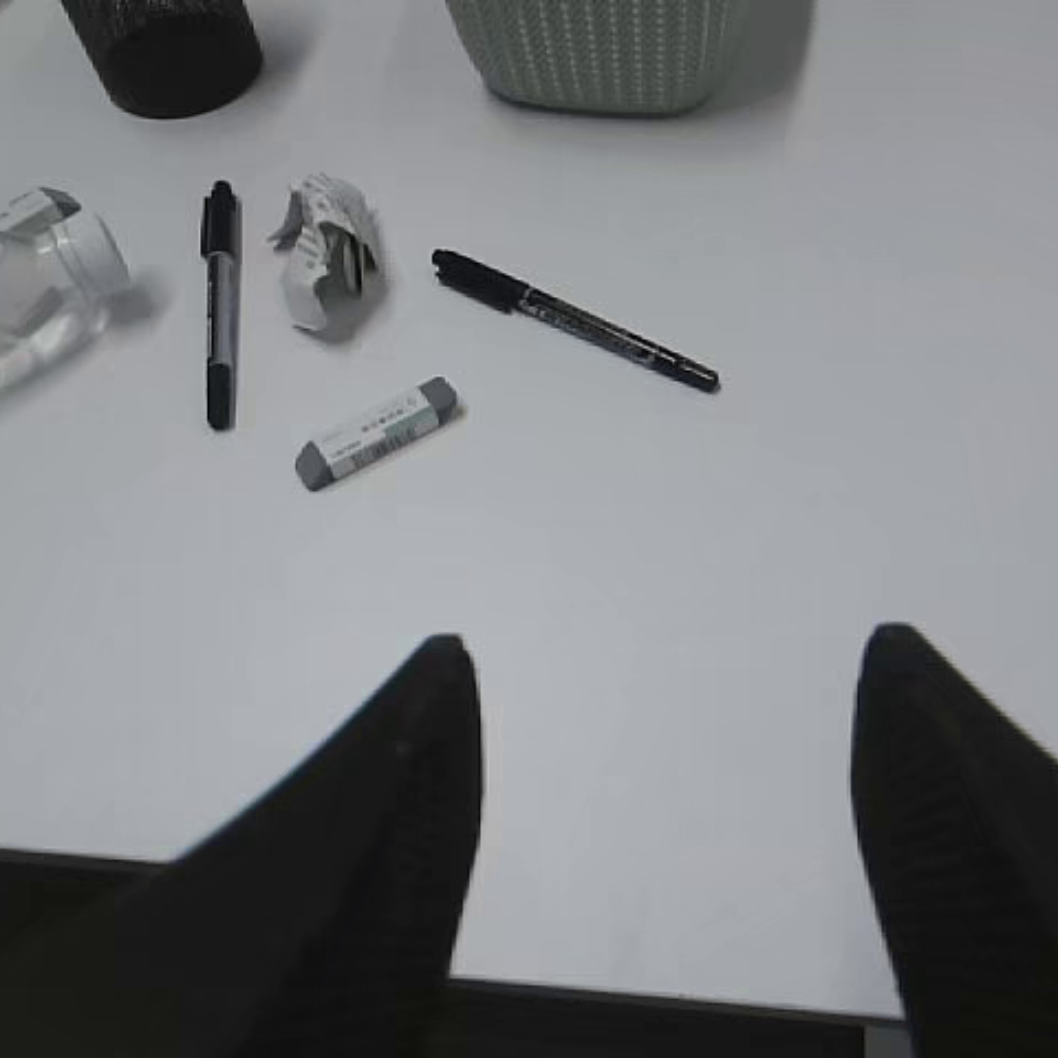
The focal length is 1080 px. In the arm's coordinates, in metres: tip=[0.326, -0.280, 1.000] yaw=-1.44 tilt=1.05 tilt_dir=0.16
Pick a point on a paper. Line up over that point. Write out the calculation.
Paper: at (329, 230)
Going straight down, the gripper lands at: (699, 1044)
Gap right in the picture ≈ -0.138 m
Gap up in the picture ≈ 0.288 m
Picture right, in the arm's axes = (cos(yaw), sin(yaw)) = (cos(-1.44), sin(-1.44)) = (0.130, -0.991)
Picture up, in the arm's axes = (-sin(yaw), cos(yaw)) = (0.991, 0.130)
Move = gap right × picture right + gap up × picture up = -0.138 × (0.130, -0.991) + 0.288 × (0.991, 0.130) = (0.267, 0.174) m
Target = tip + move = (0.326, -0.280) + (0.267, 0.174) = (0.593, -0.106) m
Length of the move = √(0.267² + 0.174²) = 0.319 m
Lined up before moving (within 0.02 m)? 0.319 ≥ 0.02, so no
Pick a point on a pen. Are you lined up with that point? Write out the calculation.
Pen: at (486, 285)
Going straight down, the gripper lands at: (699, 1044)
Gap right in the picture ≈ -0.080 m
Gap up in the picture ≈ 0.286 m
Picture right, in the arm's axes = (cos(yaw), sin(yaw)) = (cos(-1.44), sin(-1.44)) = (0.130, -0.991)
Picture up, in the arm's axes = (-sin(yaw), cos(yaw)) = (0.991, 0.130)
Move = gap right × picture right + gap up × picture up = -0.080 × (0.130, -0.991) + 0.286 × (0.991, 0.130) = (0.273, 0.116) m
Target = tip + move = (0.326, -0.280) + (0.273, 0.116) = (0.599, -0.164) m
Length of the move = √(0.273² + 0.116²) = 0.297 m
Lined up (within 0.02 m)? 0.297 ≥ 0.02, so no
